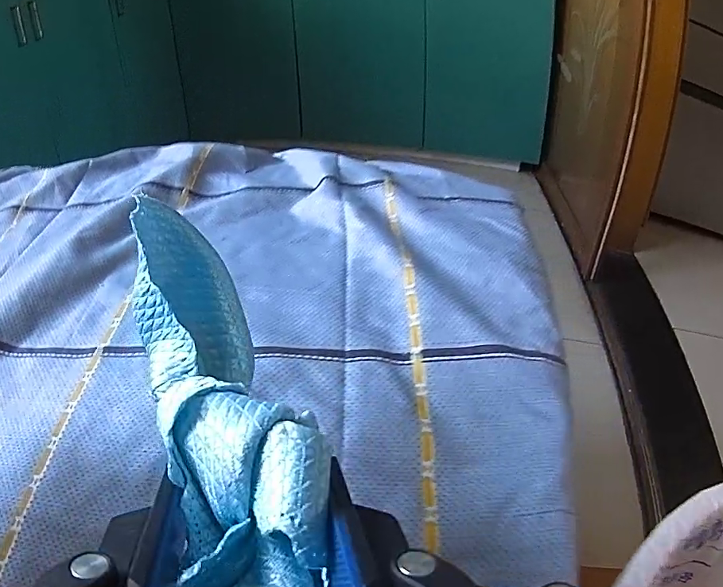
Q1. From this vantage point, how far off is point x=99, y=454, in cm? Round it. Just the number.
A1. 17

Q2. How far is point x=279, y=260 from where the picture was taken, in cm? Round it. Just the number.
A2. 29

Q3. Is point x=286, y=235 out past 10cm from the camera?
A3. yes

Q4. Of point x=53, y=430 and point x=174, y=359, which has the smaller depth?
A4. point x=174, y=359

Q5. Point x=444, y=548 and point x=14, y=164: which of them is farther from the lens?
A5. point x=14, y=164

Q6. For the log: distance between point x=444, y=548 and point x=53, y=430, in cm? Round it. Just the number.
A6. 17

